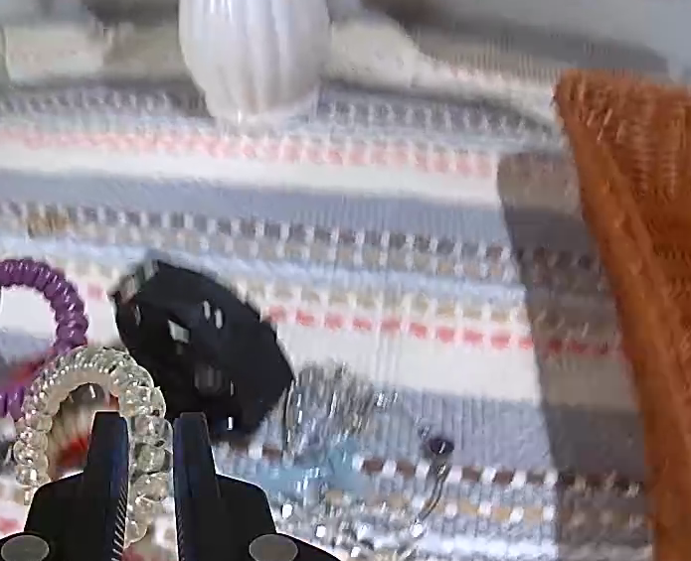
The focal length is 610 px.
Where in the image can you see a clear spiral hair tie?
(70,389)

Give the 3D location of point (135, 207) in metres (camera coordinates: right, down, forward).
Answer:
(-0.115, -0.041, 0.325)

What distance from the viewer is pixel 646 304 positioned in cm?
19.9

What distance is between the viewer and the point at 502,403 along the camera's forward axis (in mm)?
248

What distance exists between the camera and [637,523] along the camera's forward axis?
210 millimetres

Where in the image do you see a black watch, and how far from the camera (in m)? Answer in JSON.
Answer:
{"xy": [208, 338], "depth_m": 0.196}

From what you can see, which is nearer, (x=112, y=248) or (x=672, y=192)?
(x=112, y=248)

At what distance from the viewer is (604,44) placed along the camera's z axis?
43.1 cm

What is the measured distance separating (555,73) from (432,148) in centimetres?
13.0

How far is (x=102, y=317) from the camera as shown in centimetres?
26.7

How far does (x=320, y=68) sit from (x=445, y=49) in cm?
10.6

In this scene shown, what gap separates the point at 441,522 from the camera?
0.690 feet

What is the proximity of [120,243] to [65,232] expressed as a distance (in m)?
0.036

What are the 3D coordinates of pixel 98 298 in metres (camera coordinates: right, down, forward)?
(-0.117, 0.009, 0.276)

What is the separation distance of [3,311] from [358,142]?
0.228 meters

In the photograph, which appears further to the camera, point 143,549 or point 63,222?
point 63,222

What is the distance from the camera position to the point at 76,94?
1.359 ft

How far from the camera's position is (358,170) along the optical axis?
13.94 inches
